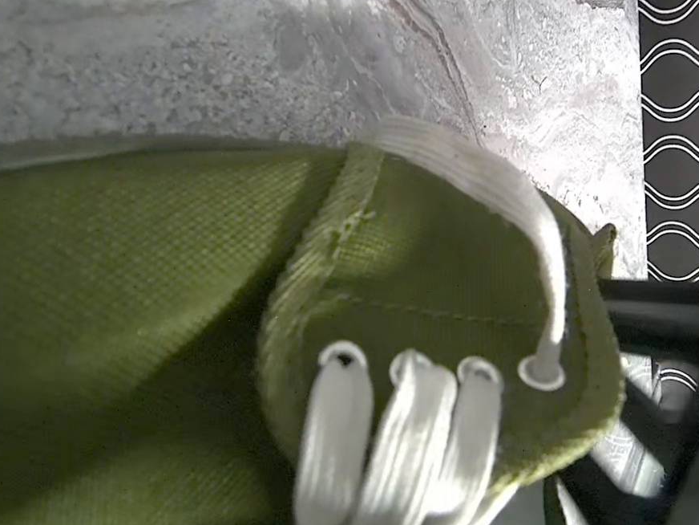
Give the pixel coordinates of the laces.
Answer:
[402, 469]

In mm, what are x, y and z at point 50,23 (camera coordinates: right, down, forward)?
(-52, -40, 109)

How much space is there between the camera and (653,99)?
1.527 ft

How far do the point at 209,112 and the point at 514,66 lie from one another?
0.533 feet

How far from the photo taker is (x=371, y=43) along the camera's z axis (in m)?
0.169

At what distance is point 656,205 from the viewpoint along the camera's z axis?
1.630 feet

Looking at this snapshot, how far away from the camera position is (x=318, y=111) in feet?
0.510

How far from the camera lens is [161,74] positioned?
0.124 metres

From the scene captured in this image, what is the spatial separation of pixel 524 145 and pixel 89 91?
0.194 metres

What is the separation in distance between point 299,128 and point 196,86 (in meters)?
0.029

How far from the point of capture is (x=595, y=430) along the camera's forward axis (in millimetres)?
93

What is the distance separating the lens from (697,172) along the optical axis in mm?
464

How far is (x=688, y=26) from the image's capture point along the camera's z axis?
1.409 ft

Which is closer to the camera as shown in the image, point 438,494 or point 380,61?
point 438,494

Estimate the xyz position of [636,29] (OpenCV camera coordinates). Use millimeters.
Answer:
(228, -175, 392)

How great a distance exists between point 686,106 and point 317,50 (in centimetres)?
44.6

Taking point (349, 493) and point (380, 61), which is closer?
point (349, 493)
